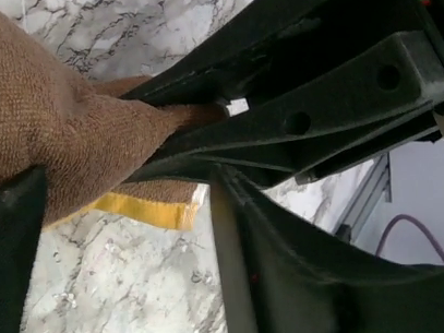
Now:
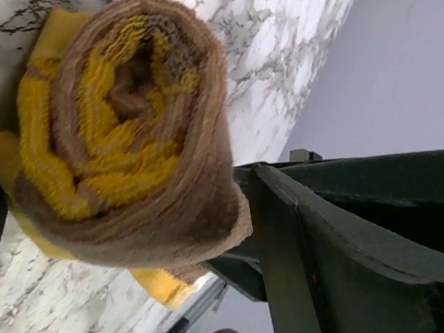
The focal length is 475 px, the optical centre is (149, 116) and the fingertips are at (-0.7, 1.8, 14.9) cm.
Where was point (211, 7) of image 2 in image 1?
out of view
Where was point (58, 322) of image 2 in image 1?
[138, 287]
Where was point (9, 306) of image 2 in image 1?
[60, 294]
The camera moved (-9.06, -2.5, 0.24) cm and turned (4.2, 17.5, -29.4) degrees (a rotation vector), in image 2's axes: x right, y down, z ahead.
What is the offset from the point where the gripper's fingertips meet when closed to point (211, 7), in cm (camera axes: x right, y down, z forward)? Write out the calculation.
Match in image 1: out of view, so can't triangulate
Depth by eye ≈ 23.6 cm
Right of the camera = (x - centre x) * depth / focal length = (211 - 149) * 23.6 / 475 = 3.1 cm
Down from the camera = (y - centre y) * depth / focal length = (7 - 116) * 23.6 / 475 = -5.4 cm
From the fingertips = (right, down, depth) - fingertips = (3.1, -5.4, 23.6) - (-0.7, 1.8, 14.9) = (3.8, -7.2, 8.7) cm
If I closed now, would that point be between the fingertips? no
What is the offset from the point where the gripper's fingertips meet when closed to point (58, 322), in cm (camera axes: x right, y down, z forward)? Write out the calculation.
Match in image 1: (138, 287)
Lens distortion: small
With the camera's turn undone = (138, 287) rotated by (-4.2, -17.5, 29.4) degrees = (-114, 273)
Parallax in x = -114 - 58 = -172 px
Pixels from centre = -114 - 149 = -263 px
Depth = (focal length * move right - pixels from centre * move ahead) / parallax = (475 * (-9.06) - (-263) * 0.24) / (-172) = (-4303.5 - (-63.12)) / (-172) = -4240.38 / (-172) = 24.7 cm
Right of the camera = (x - centre x) * depth / focal length = (58 - 149) * 24.7 / 475 = -4.7 cm
Down from the camera = (y - centre y) * depth / focal length = (322 - 116) * 24.7 / 475 = 10.7 cm
From the fingertips = (right, down, depth) - fingertips = (-4.7, 10.7, 24.7) - (-0.7, 1.8, 14.9) = (-4.0, 8.9, 9.8) cm
If I closed now, would that point be between the fingertips? no
